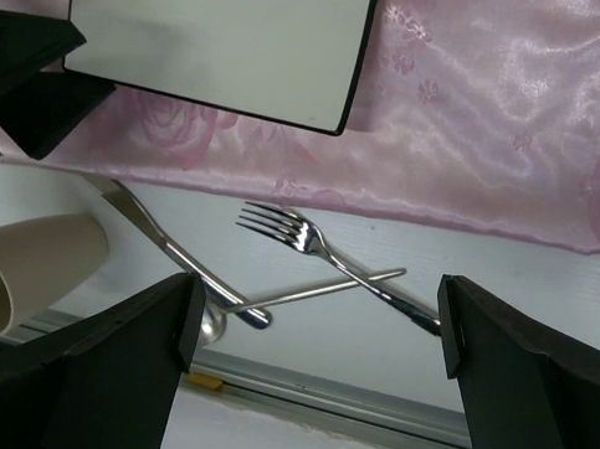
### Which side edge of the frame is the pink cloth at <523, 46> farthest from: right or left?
left

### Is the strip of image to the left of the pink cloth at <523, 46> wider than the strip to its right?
yes

